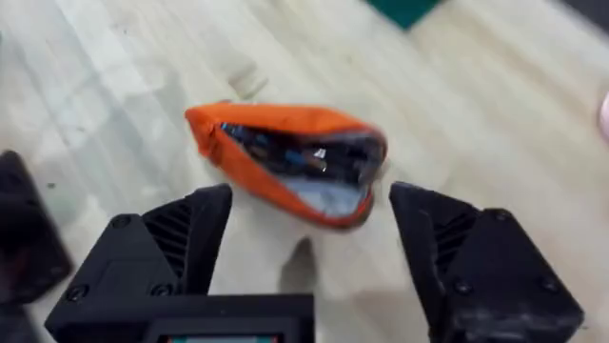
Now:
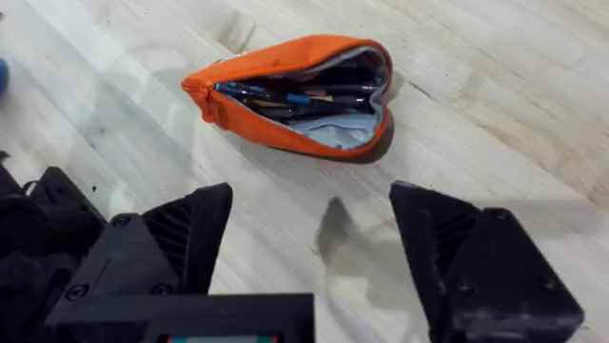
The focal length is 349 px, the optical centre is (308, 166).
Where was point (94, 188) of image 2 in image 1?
[52, 185]
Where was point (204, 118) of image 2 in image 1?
[199, 150]
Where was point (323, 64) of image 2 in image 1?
[327, 135]
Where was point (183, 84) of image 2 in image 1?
[187, 113]
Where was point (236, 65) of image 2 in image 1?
[246, 112]
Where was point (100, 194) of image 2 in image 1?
[56, 193]
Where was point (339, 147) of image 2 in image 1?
[323, 211]
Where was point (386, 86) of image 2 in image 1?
[376, 169]
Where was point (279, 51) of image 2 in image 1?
[290, 112]
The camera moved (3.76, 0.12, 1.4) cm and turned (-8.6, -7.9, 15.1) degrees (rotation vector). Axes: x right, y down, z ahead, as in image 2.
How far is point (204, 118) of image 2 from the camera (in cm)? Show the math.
In image 1: (199, 150)
Lens distortion: small
With the camera's turn undone = (199, 150) rotated by (8.6, 7.9, -15.1) degrees = (241, 121)
Parallax in x = 241 - 204 = 37 px
Pixels from centre = 241 - 308 = -67 px
Depth = (focal length · move right - pixels from centre · move ahead) / parallax = (349 · 3.76 - (-67) · 1.4) / 37 = (1312.24 - (-93.8)) / 37 = 1406.04 / 37 = 38.0 cm
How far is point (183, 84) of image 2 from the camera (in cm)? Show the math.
In image 1: (187, 113)
Lens distortion: small
With the camera's turn undone = (187, 113) rotated by (8.6, 7.9, -15.1) degrees = (220, 89)
Parallax in x = 220 - 183 = 37 px
Pixels from centre = 220 - 308 = -88 px
Depth = (focal length · move right - pixels from centre · move ahead) / parallax = (349 · 3.76 - (-88) · 1.4) / 37 = (1312.24 - (-123.2)) / 37 = 1435.44 / 37 = 38.8 cm
